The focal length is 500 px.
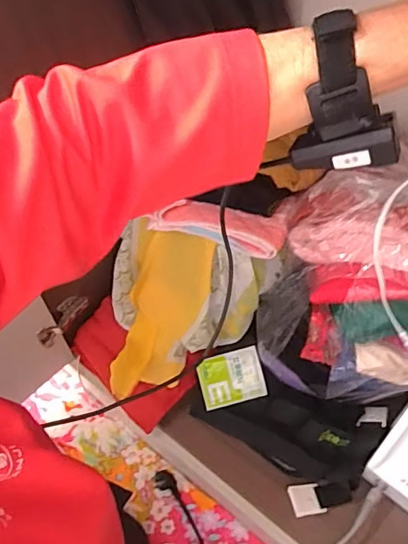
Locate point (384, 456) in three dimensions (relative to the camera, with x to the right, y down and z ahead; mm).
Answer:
(276, 282, 760)

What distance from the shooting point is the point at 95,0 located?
26.67 inches

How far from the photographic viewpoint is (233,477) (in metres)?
0.835

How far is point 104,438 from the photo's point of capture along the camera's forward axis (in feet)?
3.222

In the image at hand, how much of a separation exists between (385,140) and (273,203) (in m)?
0.445

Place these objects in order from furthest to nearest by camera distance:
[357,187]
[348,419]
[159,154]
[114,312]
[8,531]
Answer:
1. [114,312]
2. [348,419]
3. [357,187]
4. [159,154]
5. [8,531]

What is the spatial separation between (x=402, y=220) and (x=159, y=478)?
625 mm

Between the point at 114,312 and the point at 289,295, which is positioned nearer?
the point at 289,295

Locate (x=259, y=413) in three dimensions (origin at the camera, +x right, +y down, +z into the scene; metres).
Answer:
(0.095, 0.242, 0.846)

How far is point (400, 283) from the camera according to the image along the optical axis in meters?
0.662

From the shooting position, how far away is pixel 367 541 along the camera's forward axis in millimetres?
750

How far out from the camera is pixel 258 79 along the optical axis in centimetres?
30.4

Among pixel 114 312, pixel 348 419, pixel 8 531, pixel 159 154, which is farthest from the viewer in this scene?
pixel 114 312

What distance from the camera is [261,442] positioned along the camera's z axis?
83.9 centimetres

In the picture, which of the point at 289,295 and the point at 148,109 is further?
the point at 289,295

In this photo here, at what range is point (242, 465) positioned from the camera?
84.1 centimetres

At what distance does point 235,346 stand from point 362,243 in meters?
0.312

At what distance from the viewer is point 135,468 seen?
943mm

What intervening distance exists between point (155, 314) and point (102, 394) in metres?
0.253

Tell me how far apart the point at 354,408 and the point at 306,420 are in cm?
11.0

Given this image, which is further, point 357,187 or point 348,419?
point 348,419

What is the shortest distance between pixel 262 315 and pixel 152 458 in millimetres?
365

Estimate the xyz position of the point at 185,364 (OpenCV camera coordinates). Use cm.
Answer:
(-3.3, 16.2, 87.7)
